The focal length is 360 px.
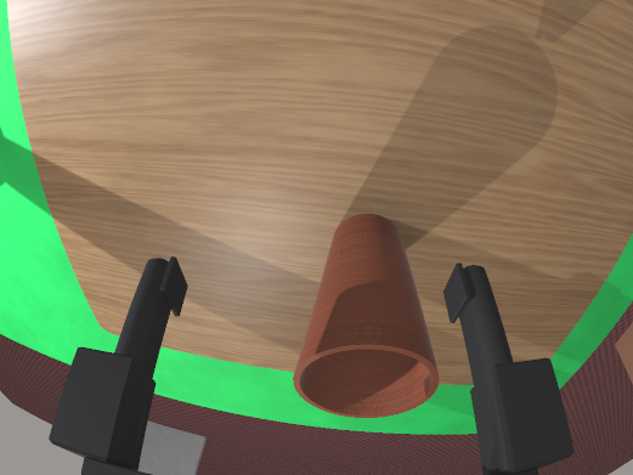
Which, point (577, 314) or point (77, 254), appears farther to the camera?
point (77, 254)

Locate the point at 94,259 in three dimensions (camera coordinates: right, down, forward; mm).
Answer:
(-203, 21, 284)

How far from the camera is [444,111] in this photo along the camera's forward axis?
0.18m

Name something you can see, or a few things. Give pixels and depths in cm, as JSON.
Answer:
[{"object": "cup", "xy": [366, 317], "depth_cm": 14.6}]

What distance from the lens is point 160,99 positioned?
19.3cm

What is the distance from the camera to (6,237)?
0.949 ft

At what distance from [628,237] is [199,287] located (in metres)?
0.36

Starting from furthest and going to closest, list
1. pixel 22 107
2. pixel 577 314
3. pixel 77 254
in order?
1. pixel 77 254
2. pixel 577 314
3. pixel 22 107

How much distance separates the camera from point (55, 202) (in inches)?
9.86

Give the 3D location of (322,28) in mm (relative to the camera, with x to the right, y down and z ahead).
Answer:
(3, -108, 163)

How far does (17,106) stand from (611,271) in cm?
50.6

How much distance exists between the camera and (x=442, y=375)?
0.33 meters

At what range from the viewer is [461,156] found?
0.643ft

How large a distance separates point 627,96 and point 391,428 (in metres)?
0.43

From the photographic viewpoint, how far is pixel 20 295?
35.1 cm

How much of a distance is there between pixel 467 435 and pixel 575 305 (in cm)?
232.2

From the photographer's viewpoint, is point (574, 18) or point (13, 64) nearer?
point (574, 18)

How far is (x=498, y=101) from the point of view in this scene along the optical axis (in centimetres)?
17.3
